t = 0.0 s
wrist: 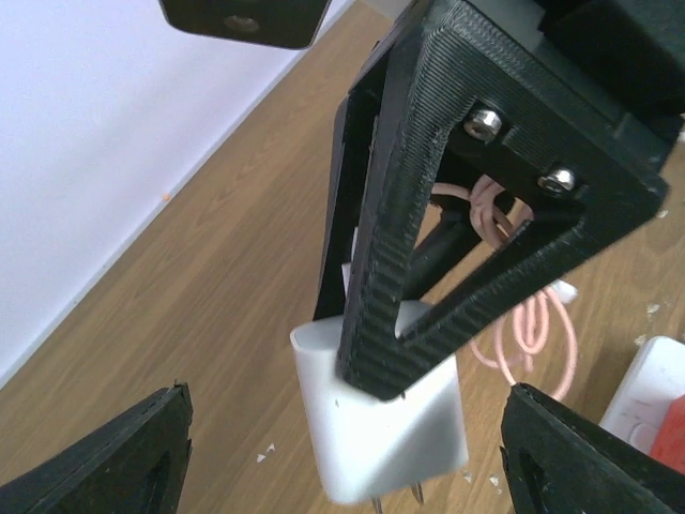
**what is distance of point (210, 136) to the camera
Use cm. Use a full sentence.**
In this image, the depth of point (210, 136) is roughly 48.2 cm.

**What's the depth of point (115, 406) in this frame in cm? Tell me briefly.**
Measured from the camera, point (115, 406) is 33.9 cm away.

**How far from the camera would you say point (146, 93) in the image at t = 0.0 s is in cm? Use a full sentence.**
The image puts point (146, 93) in the image at t = 0.0 s at a depth of 40.3 cm.

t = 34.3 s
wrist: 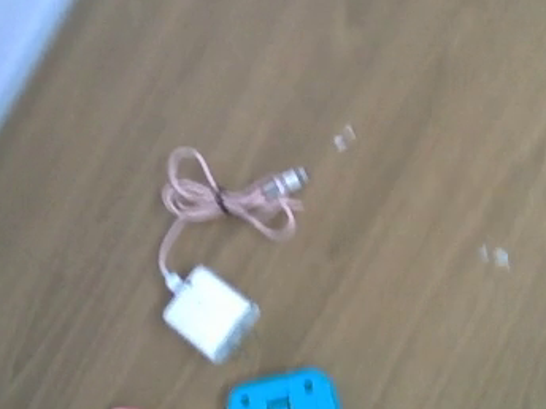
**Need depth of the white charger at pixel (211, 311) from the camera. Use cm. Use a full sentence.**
The estimated depth of the white charger at pixel (211, 311) from the camera is 37.7 cm.

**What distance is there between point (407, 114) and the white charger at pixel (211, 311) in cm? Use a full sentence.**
distance from point (407, 114) to the white charger at pixel (211, 311) is roughly 17.6 cm

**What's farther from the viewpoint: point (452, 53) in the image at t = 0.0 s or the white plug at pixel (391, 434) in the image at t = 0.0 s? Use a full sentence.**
As for point (452, 53) in the image at t = 0.0 s and the white plug at pixel (391, 434) in the image at t = 0.0 s, the farther away is the white plug at pixel (391, 434) in the image at t = 0.0 s.

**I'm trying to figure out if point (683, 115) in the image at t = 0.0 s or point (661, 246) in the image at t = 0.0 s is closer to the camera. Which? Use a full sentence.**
In the depth comparison of point (683, 115) in the image at t = 0.0 s and point (661, 246) in the image at t = 0.0 s, the closer one is point (683, 115) in the image at t = 0.0 s.

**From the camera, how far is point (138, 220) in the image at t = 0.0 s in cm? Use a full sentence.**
Along the camera's viewing axis, point (138, 220) in the image at t = 0.0 s is 44.4 cm out.

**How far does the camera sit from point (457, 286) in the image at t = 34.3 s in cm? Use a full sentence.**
Measured from the camera, point (457, 286) in the image at t = 34.3 s is 36.5 cm away.

